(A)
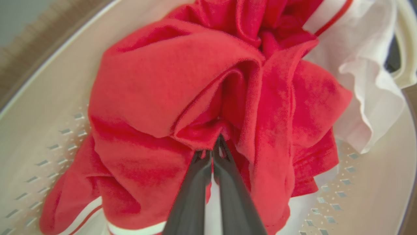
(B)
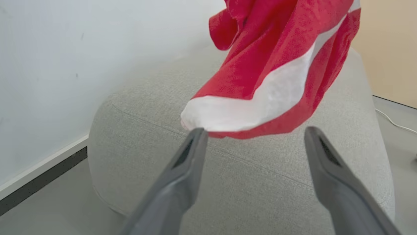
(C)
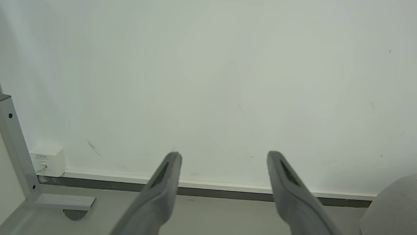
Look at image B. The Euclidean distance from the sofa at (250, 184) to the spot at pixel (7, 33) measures 530 mm.
